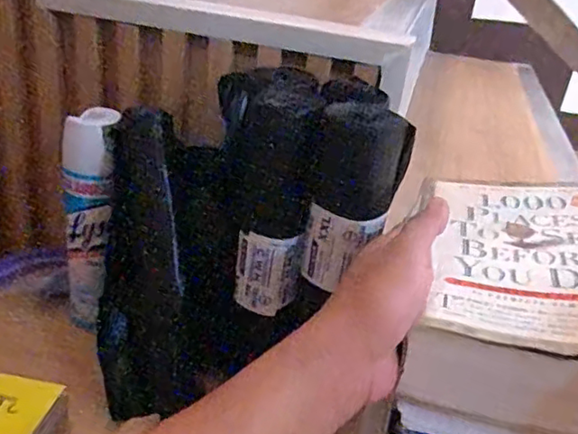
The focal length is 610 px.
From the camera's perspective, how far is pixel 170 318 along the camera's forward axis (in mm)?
460

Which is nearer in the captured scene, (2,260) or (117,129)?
(117,129)

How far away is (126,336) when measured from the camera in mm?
456

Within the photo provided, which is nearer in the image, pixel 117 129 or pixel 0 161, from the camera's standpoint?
pixel 117 129

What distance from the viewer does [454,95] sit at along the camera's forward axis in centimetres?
121.2

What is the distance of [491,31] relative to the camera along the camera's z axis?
5.419 ft

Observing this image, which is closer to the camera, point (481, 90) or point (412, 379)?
point (412, 379)

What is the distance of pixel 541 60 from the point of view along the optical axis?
63.99 inches

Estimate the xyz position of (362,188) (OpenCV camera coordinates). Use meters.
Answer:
(0.050, -0.020, 0.420)

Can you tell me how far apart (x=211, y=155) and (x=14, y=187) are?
22.9cm

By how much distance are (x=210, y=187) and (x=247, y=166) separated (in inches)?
1.29

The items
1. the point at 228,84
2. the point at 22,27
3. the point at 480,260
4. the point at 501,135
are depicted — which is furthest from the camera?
the point at 501,135

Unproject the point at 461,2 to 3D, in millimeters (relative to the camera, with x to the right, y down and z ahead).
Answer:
(461, -575, 1644)

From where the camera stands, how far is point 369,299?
0.935ft

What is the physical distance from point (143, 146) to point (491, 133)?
727 millimetres

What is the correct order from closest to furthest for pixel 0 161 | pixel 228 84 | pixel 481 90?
pixel 228 84 → pixel 0 161 → pixel 481 90

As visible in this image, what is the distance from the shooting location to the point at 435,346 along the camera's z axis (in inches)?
12.26

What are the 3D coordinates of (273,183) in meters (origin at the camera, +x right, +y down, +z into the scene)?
(-0.011, -0.025, 0.452)

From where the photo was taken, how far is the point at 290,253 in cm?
43.0

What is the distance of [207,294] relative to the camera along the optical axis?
46.6cm

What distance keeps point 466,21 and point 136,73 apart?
53.46 inches

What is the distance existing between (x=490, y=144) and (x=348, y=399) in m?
0.776

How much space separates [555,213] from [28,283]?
0.456m
